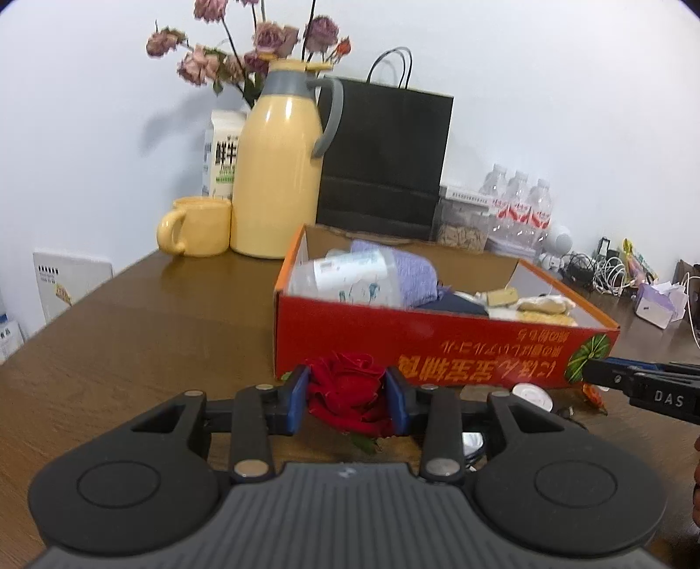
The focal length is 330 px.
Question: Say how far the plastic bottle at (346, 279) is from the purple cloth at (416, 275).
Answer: Looks like 0.116 m.

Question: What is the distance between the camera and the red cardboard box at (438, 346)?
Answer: That's 0.225 m.

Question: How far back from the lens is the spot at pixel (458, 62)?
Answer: The spot at pixel (458, 62) sits about 0.574 m away.

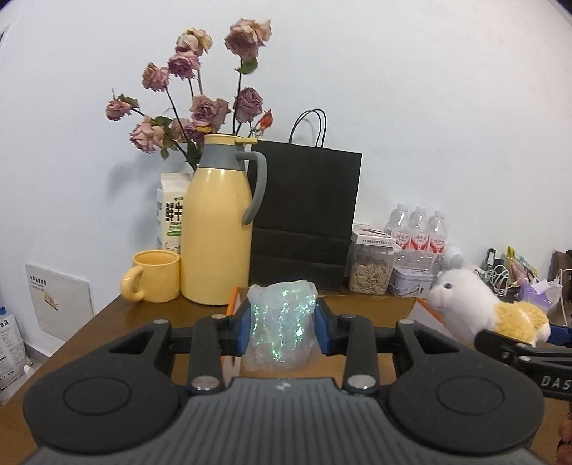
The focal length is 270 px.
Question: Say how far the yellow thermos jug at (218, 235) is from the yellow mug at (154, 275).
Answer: Looks like 0.141 m.

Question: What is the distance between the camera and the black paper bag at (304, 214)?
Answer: That's 0.598 m.

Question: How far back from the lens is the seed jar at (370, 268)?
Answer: The seed jar at (370, 268) sits about 0.605 m away.

